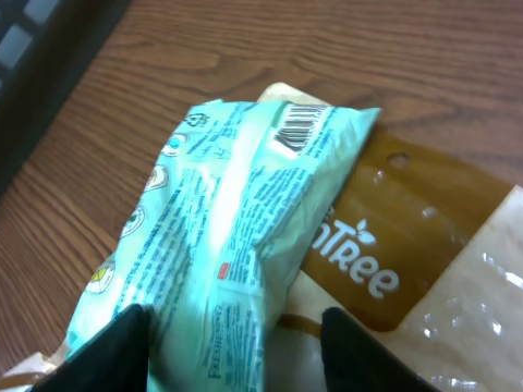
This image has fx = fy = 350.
Prompt: The green packet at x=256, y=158: how far in front of the fingers, along the direction the hand points (cm)? Roughly is fine.
Response: 4 cm or so.

Prompt: Is it an upward or downward move in the gripper's image to point at the green packet?
Response: Should be up.

